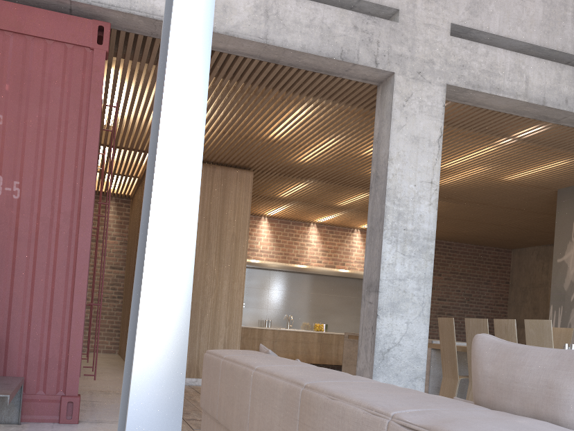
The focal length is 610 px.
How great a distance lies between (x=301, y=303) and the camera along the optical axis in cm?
1292

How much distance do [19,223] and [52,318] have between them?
0.74 metres

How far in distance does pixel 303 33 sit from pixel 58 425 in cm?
370

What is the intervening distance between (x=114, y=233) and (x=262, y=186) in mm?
3613

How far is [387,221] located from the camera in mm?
5405

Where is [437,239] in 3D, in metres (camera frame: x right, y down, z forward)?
(3.57, 0.57, 14.62)

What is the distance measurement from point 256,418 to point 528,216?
988 centimetres

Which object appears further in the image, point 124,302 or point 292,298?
point 292,298

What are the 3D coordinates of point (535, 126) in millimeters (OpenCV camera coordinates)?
(2632, -920, 6722)

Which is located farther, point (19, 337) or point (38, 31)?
point (38, 31)

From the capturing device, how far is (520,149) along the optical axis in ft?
24.6

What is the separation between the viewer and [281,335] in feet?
39.4

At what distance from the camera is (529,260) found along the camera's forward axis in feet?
48.3

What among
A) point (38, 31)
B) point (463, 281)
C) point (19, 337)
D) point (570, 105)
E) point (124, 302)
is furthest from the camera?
point (463, 281)

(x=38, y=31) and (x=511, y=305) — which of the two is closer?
(x=38, y=31)

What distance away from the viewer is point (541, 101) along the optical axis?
241 inches

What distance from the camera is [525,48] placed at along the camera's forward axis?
6256 millimetres

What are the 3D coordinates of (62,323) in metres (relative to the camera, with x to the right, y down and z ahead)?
(-1.71, 0.81, 4.52)

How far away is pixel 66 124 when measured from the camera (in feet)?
15.6

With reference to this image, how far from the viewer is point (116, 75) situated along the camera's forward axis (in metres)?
6.17

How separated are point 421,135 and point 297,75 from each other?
1261 mm

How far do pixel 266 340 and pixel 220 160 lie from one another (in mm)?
4327

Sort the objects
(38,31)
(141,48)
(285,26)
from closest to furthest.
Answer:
1. (38,31)
2. (285,26)
3. (141,48)
